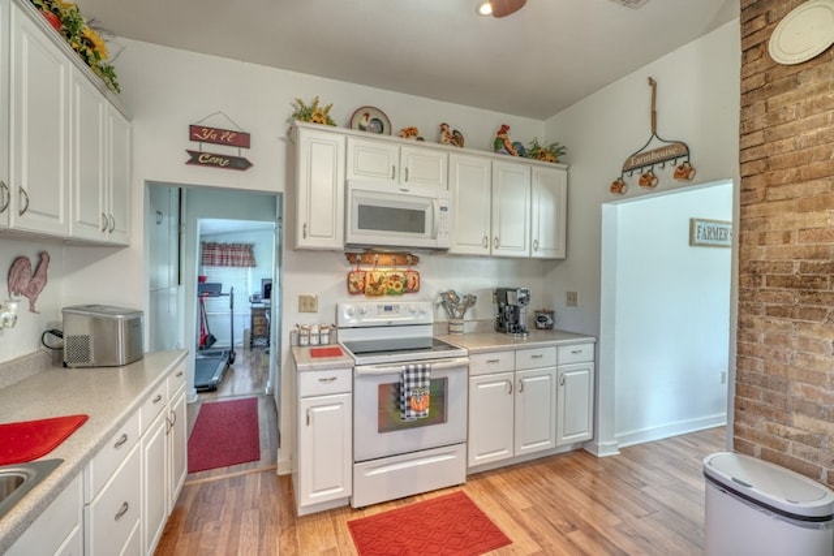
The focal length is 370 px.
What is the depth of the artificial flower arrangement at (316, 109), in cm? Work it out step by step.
Opposite edges: (291, 117), (336, 123)
Physical size ≈ 30.6 cm
Size in the image = sqrt((336 - 291)^2 + (123 - 117)^2) = 45 px
Distance from the camera = focal length * physical size / size in the image = 370 * 30.6 / 45 = 251.6 cm
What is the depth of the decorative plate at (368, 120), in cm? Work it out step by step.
Opposite edges: (350, 118), (391, 126)
Physical size ≈ 31.9 cm
Size in the image = sqrt((391 - 350)^2 + (126 - 118)^2) = 42 px
Distance from the camera = focal length * physical size / size in the image = 370 * 31.9 / 42 = 281.0 cm
